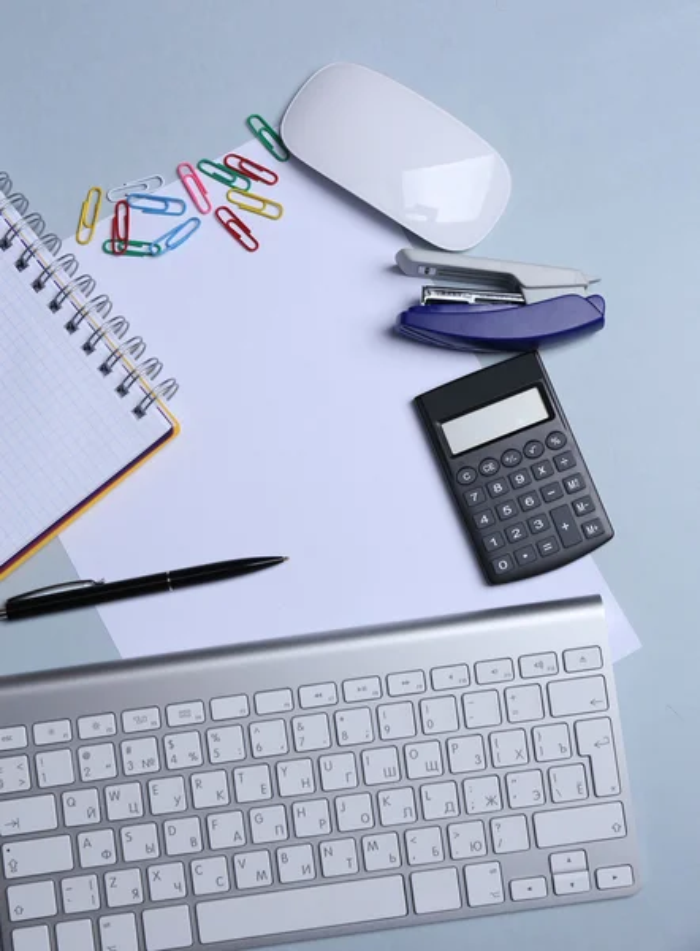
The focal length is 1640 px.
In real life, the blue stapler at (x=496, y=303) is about 9 centimetres long.
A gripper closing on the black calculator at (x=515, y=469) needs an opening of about 6 centimetres.
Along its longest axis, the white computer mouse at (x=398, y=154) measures 11 centimetres.
